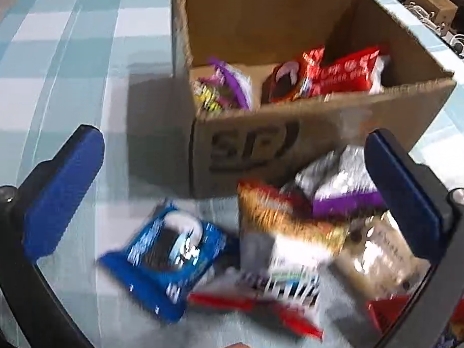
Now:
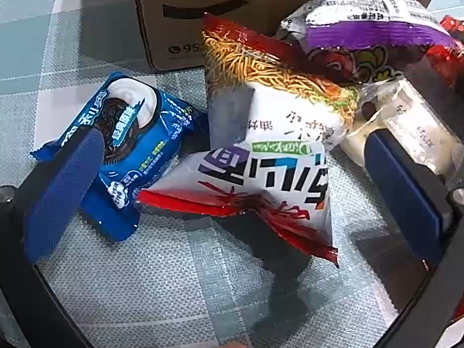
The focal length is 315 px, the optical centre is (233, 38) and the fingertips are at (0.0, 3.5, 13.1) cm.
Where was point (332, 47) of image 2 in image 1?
[331, 204]
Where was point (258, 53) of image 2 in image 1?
[278, 204]
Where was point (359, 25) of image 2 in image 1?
[351, 197]
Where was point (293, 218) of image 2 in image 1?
[294, 313]
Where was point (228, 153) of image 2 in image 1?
[254, 277]
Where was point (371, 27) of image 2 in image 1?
[359, 196]
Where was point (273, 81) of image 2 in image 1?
[288, 229]
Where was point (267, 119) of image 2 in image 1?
[283, 257]
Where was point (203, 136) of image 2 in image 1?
[234, 257]
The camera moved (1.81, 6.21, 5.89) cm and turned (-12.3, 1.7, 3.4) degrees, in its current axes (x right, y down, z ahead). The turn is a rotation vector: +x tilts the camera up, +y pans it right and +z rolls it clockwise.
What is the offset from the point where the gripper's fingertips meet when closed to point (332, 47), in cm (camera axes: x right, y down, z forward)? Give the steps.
Match in image 1: (331, 204)
Lens distortion: too large to triangulate
Estimated depth: about 13.3 cm
Right of the camera: about 4.4 cm
Down from the camera: about 0.4 cm
Offset = (right, down, depth) - fingertips = (4.4, 0.4, 13.3) - (0.0, 3.5, 13.1) = (4.4, -3.1, 0.2) cm
Is that point where the fingertips would close? no
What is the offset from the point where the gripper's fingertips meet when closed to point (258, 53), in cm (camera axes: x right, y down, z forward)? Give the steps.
Match in image 1: (278, 204)
Lens distortion: too large to triangulate
Estimated depth: about 15.2 cm
Right of the camera = (x - centre x) * depth / focal length = (258 - 233) * 15.2 / 315 = 1.2 cm
Down from the camera = (y - centre y) * depth / focal length = (53 - 38) * 15.2 / 315 = 0.7 cm
Offset = (right, down, depth) - fingertips = (1.2, 0.7, 15.2) - (0.0, 3.5, 13.1) = (1.2, -2.8, 2.1) cm
Is that point where the fingertips would close? no
